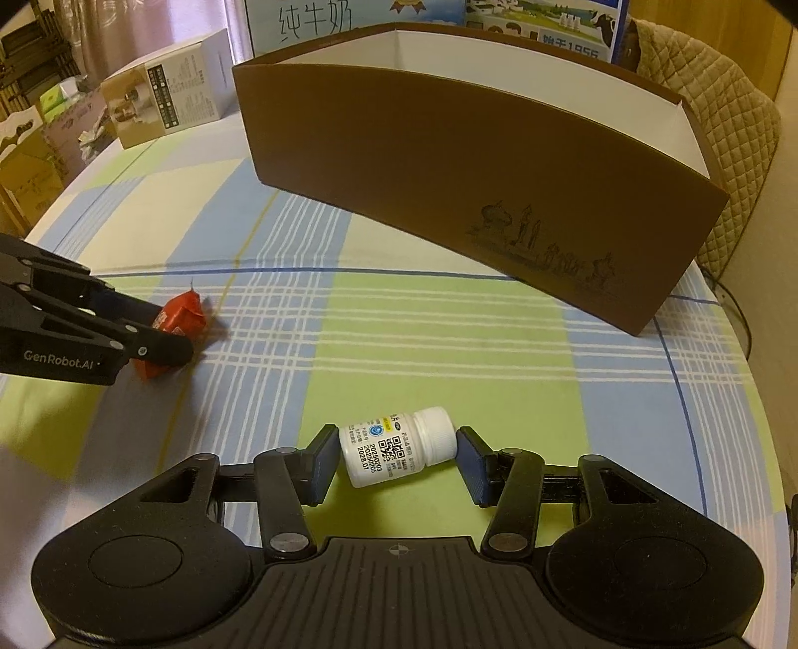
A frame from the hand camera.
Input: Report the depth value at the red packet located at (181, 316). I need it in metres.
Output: 0.187m
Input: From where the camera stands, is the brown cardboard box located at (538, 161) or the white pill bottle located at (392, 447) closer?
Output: the white pill bottle
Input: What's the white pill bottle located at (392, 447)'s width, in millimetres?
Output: 23mm
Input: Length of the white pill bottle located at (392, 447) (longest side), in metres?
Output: 0.042m
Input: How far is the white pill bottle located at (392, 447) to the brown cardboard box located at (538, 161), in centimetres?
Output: 15.3cm
